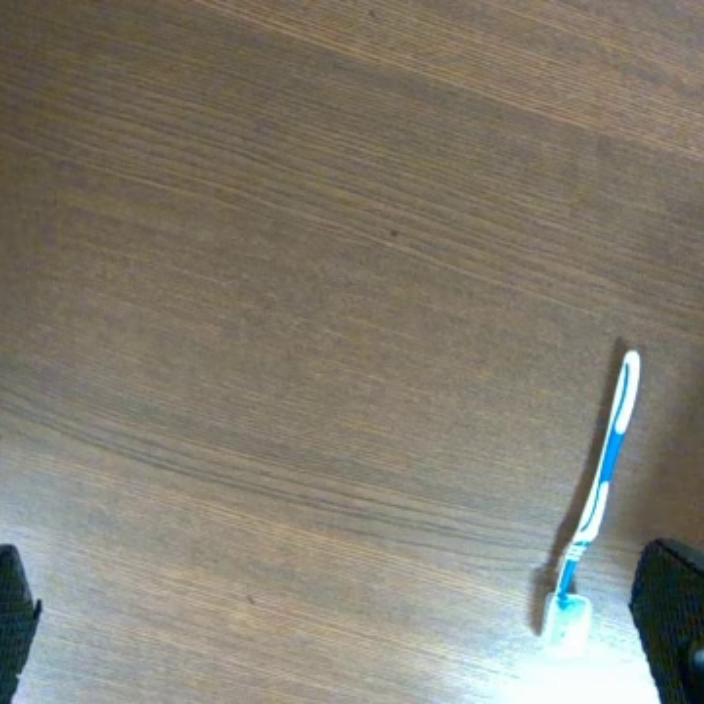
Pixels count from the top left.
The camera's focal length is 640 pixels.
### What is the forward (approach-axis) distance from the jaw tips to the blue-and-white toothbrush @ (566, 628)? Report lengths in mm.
203mm

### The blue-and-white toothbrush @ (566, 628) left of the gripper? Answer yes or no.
no

